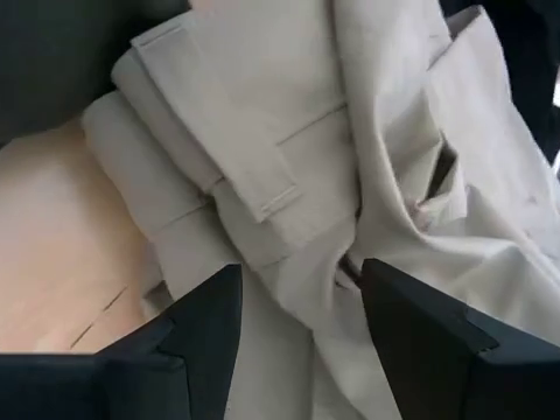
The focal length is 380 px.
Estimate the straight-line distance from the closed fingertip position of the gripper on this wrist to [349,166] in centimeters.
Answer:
5.6

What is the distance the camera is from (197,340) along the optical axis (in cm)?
7.1

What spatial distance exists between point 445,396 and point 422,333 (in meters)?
0.011

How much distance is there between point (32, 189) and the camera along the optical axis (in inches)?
5.72

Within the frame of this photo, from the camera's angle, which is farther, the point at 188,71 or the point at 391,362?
the point at 188,71

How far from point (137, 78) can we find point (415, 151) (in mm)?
112

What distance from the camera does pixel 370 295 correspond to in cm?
9.9

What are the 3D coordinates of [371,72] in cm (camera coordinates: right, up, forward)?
(3.2, 4.9, 13.6)

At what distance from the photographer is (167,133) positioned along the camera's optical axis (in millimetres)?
131

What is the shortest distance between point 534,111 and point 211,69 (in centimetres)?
34.7

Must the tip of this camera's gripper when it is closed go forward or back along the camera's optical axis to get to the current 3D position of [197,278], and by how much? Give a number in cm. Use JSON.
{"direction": "forward", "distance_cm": 3.7}

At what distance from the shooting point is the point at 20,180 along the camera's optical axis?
5.63 inches

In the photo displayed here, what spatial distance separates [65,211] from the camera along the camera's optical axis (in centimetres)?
15.2

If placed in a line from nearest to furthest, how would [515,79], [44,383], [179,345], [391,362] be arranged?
[44,383]
[179,345]
[391,362]
[515,79]

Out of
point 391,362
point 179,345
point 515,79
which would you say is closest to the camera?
point 179,345

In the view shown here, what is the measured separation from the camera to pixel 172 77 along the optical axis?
0.399 feet

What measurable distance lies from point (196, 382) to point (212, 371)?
1.1 cm

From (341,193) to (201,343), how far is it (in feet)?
0.285

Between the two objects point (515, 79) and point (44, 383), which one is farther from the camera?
point (515, 79)

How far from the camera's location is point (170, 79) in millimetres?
121

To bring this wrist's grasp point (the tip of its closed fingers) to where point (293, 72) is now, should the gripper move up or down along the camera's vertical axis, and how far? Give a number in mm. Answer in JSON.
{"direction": "up", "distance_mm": 68}

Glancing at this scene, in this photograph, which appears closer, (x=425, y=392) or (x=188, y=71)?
(x=425, y=392)

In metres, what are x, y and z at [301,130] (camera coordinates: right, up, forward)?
(0.008, 0.029, 0.138)

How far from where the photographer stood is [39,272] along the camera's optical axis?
145 mm

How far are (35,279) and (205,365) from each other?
10.5cm

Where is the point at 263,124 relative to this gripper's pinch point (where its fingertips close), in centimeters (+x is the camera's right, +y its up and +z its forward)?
(-1.2, 5.0, 2.3)

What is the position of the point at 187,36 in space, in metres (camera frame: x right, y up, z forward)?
(-0.030, 0.057, 0.122)
